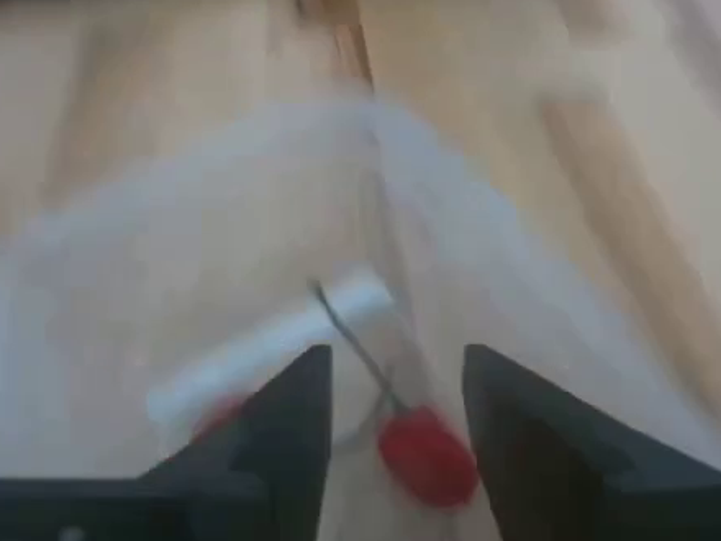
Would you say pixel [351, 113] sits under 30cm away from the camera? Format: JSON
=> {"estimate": true}
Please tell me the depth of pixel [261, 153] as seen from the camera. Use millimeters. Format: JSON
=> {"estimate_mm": 214}
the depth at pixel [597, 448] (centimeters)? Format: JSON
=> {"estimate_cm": 6.4}
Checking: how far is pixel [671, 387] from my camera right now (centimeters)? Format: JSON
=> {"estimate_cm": 15.4}
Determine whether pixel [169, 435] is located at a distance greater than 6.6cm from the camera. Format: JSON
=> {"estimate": true}
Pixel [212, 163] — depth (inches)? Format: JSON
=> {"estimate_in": 8.4}
